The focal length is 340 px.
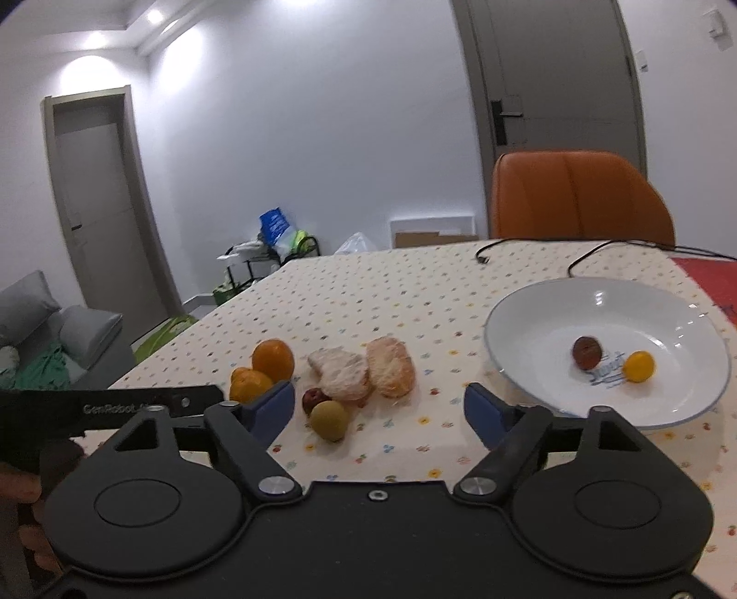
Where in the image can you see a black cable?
[543,239]

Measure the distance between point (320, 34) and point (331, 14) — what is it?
0.15m

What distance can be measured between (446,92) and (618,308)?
1616 mm

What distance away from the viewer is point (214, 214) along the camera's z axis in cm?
228.1

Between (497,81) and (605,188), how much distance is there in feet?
3.65

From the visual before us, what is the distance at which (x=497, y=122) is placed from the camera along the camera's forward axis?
4.784 ft

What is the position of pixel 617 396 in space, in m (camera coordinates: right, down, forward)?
(0.175, 0.067, 0.201)

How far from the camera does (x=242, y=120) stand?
6.200 feet

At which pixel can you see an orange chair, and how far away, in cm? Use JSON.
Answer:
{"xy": [576, 198], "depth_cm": 65.5}

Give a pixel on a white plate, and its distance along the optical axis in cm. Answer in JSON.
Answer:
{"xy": [530, 323], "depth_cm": 28.8}

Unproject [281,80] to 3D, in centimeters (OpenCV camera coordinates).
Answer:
(-58.7, -135.1, 170.1)

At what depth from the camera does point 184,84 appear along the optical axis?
6.177 ft

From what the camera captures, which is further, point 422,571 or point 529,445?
point 529,445

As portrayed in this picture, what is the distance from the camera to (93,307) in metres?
1.92

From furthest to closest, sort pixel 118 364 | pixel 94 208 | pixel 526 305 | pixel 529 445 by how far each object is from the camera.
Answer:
pixel 94 208
pixel 118 364
pixel 526 305
pixel 529 445

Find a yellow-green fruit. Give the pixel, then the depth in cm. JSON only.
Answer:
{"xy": [330, 420], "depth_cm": 22.6}

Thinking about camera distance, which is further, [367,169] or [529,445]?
[367,169]

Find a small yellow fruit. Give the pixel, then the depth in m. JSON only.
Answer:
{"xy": [638, 367], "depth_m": 0.195}

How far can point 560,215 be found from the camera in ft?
2.12

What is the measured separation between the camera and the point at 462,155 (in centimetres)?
160.4

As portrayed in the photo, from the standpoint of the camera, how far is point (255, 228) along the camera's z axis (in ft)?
7.23

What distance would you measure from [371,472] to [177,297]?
2.88 m

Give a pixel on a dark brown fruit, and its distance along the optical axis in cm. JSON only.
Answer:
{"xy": [586, 353], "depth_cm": 23.0}
